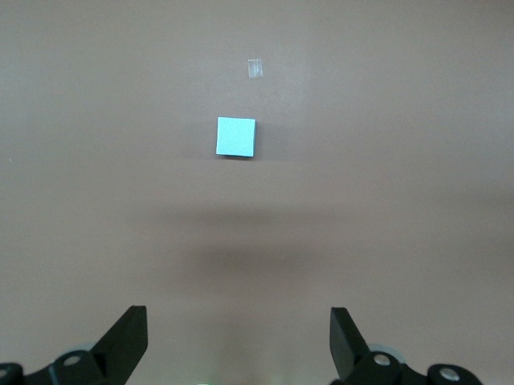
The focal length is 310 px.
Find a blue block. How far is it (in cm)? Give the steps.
Position in the image: (236, 131)
Edges: (234, 155), (237, 118)
Apparent size = √((237 − 234)² + (155 − 118)²) = 37 px
True size ≈ 6.0 cm
Depth = focal length × true size / apparent size = 310 × 6.0 / 37 = 50.3 cm
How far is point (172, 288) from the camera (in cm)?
62.1
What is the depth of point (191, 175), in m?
0.577
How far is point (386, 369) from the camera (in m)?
0.100
